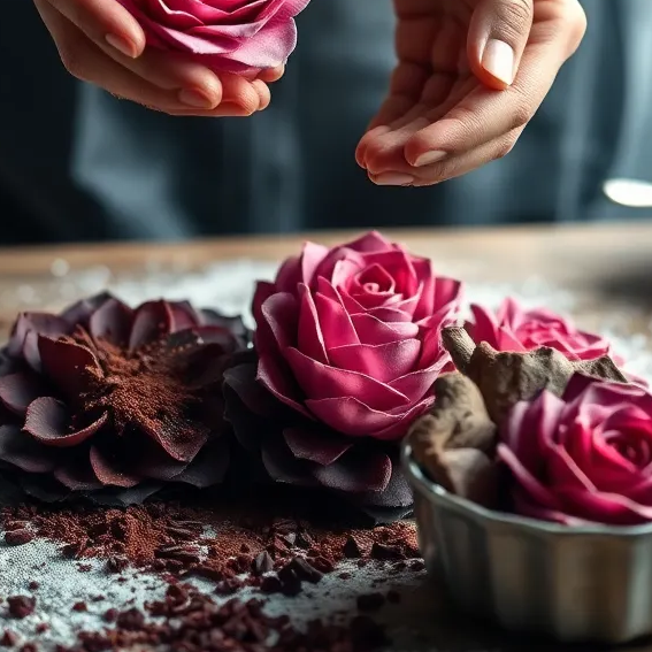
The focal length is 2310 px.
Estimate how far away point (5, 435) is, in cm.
93.4
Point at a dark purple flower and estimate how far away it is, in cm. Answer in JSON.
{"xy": [107, 400], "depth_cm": 92.9}
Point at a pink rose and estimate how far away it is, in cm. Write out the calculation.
Pixel: (342, 367)
Endpoints: (304, 484), (382, 237)
Size in pixels = sqrt((382 - 304)^2 + (484 - 237)^2) = 259 px
True size ≈ 10.3 cm
Depth = focal length * true size / size in pixels = 2310 * 10.3 / 259 = 91.9 cm
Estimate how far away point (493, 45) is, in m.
0.918
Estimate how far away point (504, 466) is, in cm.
83.6
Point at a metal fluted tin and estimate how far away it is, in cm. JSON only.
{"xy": [587, 561], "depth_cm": 80.6}
